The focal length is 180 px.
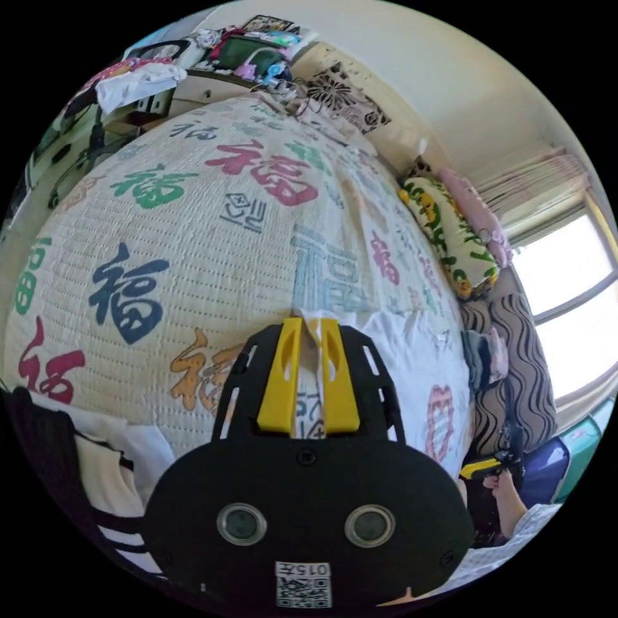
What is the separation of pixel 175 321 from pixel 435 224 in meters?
1.44

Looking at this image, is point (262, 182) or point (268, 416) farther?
point (262, 182)

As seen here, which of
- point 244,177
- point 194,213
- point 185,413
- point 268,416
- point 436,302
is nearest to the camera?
point 268,416

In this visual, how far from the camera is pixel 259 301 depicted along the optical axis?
191 millimetres

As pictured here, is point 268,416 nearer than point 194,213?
Yes

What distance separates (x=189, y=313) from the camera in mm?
144

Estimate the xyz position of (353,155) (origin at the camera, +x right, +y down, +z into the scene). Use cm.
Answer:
(22.7, -88.7, 75.4)

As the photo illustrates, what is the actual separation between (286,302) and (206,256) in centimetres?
10.6

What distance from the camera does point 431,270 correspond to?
2.399 ft

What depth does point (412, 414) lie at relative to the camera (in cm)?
30.6

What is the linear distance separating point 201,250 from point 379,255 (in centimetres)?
38.0

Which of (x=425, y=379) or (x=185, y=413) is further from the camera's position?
(x=425, y=379)

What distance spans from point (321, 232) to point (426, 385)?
0.42 m

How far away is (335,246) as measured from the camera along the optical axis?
307 millimetres

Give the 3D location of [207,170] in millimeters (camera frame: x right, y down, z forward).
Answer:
(-163, -222, 196)

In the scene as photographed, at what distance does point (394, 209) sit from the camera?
2.320 feet

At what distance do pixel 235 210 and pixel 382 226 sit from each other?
1.498ft

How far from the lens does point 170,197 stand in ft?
0.50

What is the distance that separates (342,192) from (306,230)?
25.3 centimetres

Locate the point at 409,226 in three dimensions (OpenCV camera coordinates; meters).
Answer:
(0.480, -0.442, 0.763)

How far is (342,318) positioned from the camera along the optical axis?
25.8 centimetres

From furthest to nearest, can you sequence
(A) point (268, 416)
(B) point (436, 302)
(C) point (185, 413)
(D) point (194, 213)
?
(B) point (436, 302), (D) point (194, 213), (C) point (185, 413), (A) point (268, 416)

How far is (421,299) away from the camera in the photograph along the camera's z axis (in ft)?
1.65
